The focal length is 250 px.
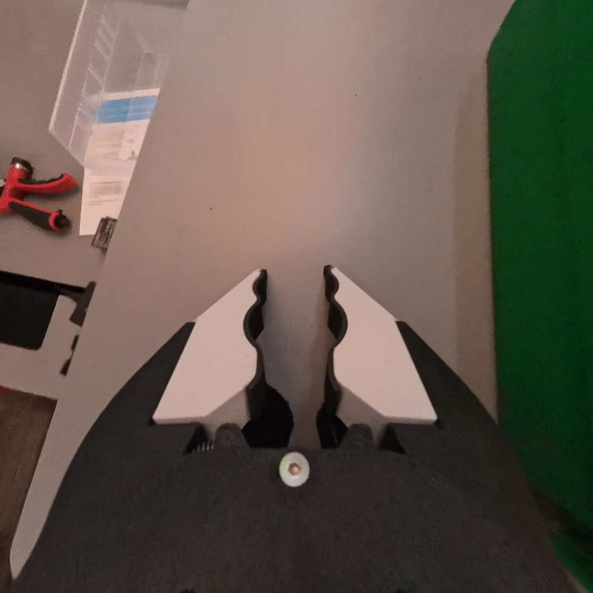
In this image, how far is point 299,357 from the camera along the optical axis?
14.4cm

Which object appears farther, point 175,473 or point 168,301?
point 168,301

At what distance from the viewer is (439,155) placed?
0.530ft

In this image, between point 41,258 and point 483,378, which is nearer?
point 483,378

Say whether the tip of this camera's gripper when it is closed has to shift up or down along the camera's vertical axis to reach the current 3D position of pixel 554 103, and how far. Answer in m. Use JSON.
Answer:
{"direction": "up", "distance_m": 0.072}

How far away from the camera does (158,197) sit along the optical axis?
6.46 inches

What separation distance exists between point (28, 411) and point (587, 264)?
5.354 feet

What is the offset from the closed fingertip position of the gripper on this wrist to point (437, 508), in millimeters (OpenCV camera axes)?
(25, 53, -108)

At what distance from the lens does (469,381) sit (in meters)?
0.138

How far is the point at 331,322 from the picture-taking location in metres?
0.108

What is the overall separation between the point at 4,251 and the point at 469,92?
682 mm

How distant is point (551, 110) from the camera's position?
11.4 centimetres

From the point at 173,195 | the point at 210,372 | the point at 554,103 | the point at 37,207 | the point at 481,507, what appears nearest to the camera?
the point at 481,507

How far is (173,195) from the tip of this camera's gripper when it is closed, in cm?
9.7

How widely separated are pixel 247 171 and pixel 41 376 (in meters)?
0.487

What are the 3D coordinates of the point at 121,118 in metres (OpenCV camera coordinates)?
(-0.326, -0.331, 0.462)

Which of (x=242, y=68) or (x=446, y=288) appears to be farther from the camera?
(x=242, y=68)

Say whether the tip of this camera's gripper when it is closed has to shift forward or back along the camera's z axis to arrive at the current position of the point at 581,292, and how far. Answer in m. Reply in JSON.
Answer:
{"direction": "back", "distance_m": 0.058}

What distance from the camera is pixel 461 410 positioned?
2.50 inches

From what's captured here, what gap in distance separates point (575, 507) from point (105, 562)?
145 mm

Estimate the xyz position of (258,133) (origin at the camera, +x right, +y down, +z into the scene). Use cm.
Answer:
(-2.5, -11.1, 16.9)

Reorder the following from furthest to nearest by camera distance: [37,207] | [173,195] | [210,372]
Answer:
[37,207]
[173,195]
[210,372]

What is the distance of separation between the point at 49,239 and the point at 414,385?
1.977ft

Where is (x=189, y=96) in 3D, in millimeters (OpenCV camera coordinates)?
(-75, -140, 175)

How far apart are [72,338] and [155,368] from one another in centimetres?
45.9

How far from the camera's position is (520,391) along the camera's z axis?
120 mm

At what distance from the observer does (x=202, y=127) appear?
0.560 ft
